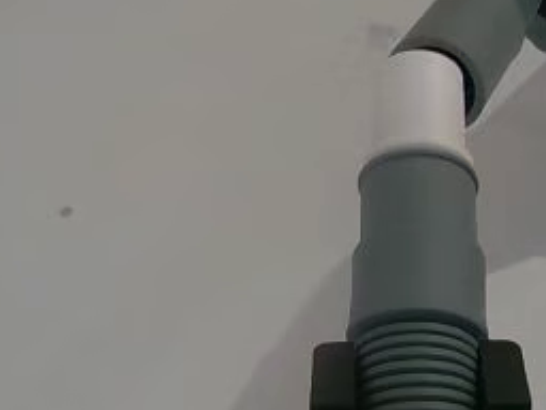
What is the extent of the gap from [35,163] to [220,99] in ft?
0.305

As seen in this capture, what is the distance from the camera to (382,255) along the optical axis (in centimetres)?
16.5

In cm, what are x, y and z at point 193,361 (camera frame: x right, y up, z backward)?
(-3.1, -6.2, -33.5)

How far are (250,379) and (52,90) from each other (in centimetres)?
20.0

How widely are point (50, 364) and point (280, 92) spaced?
15.9cm

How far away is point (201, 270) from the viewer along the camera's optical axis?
0.359 metres

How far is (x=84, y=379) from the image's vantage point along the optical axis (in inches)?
13.43

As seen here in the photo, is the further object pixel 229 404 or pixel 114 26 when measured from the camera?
pixel 114 26

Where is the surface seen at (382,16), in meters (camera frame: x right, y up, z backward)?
(0.054, 0.092, -0.417)

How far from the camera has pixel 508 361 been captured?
0.151 m

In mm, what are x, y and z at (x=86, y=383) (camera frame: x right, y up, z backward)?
(-73, -71, -340)

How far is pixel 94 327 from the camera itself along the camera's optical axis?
13.94 inches

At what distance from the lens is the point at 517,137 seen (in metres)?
0.360

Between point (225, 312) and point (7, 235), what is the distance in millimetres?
115

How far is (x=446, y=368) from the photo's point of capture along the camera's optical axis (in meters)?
0.152

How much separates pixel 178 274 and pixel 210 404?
0.202ft

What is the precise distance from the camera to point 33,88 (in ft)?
1.476

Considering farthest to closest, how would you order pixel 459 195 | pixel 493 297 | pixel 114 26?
pixel 114 26 → pixel 493 297 → pixel 459 195

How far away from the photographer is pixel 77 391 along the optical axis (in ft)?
1.111

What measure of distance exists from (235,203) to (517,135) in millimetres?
126

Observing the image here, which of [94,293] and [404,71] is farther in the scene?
[94,293]

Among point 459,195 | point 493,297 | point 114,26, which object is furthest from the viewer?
point 114,26

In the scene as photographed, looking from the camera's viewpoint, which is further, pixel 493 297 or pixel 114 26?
pixel 114 26
